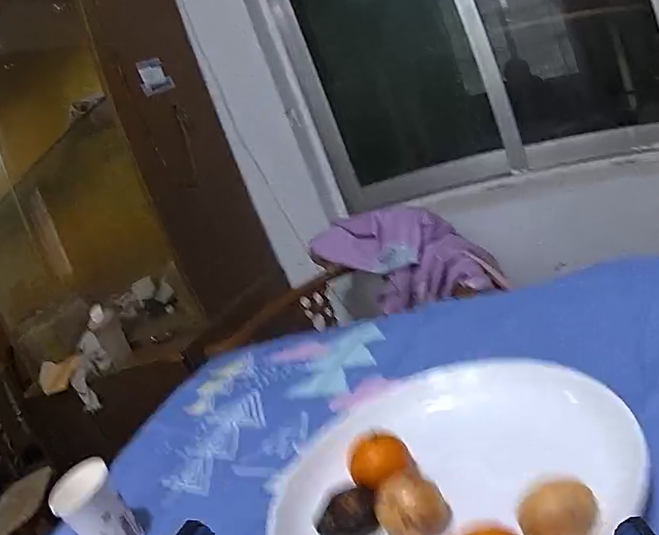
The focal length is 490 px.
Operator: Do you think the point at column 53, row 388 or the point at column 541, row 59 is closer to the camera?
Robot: the point at column 541, row 59
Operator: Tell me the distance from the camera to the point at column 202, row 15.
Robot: 4.7 feet
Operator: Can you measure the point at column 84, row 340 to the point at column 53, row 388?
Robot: 0.9 feet
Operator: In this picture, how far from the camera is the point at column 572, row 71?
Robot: 4.0 feet
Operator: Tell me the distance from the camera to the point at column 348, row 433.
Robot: 1.3 feet
